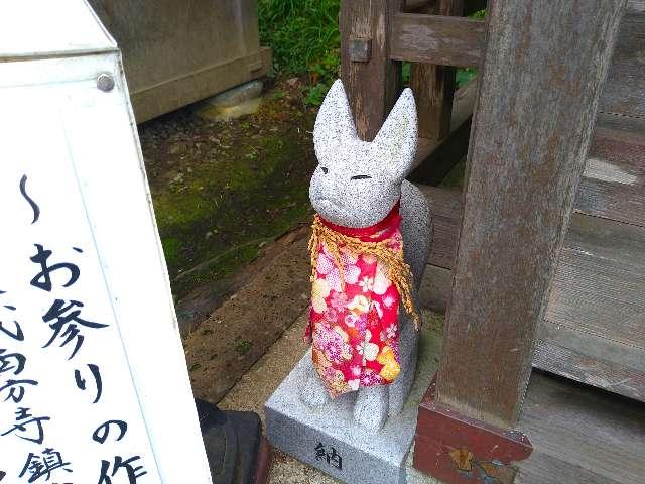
- Can you estimate how long the red floral kimono cloth is? Roughly is fine.
- about 217 mm
- Would the red floral kimono cloth go between two walls 90 mm apart?
- no
- Do you know how wide the stone fox statue is? Roughly is fine.
- about 149 mm
- How long do you think the stone fox statue is? Roughly is fine.
- about 456 mm
- What is the distance between the camera and the red floral kimono cloth? Roughly is fine.
- about 1064 mm
